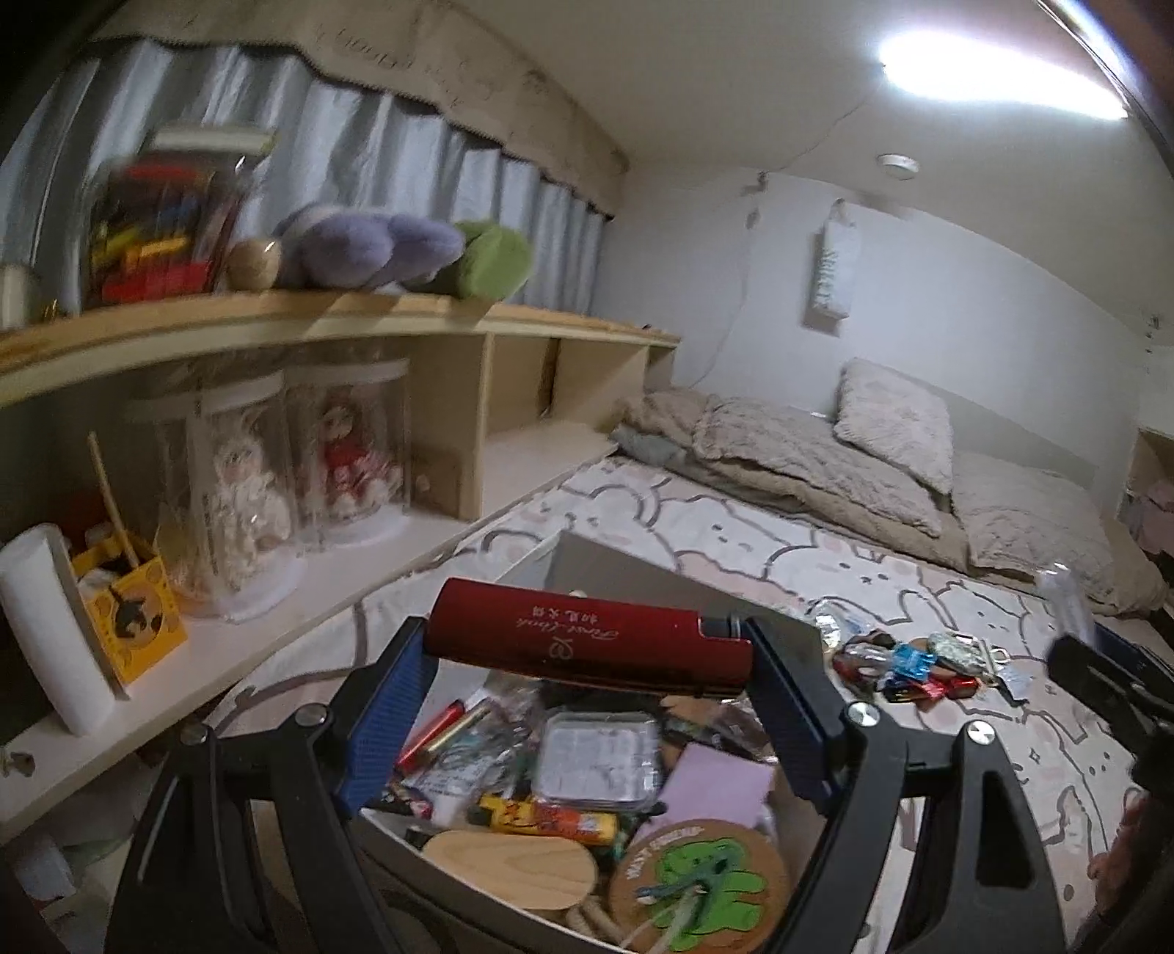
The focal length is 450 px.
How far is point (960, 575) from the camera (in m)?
0.763
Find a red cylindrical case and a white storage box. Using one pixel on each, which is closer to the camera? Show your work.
Red cylindrical case: at (587, 638), depth: about 10.2 cm
White storage box: at (646, 579), depth: about 39.7 cm
Depths: 10.2 < 39.7
Answer: red cylindrical case
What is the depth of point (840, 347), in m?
1.177
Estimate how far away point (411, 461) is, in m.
0.576
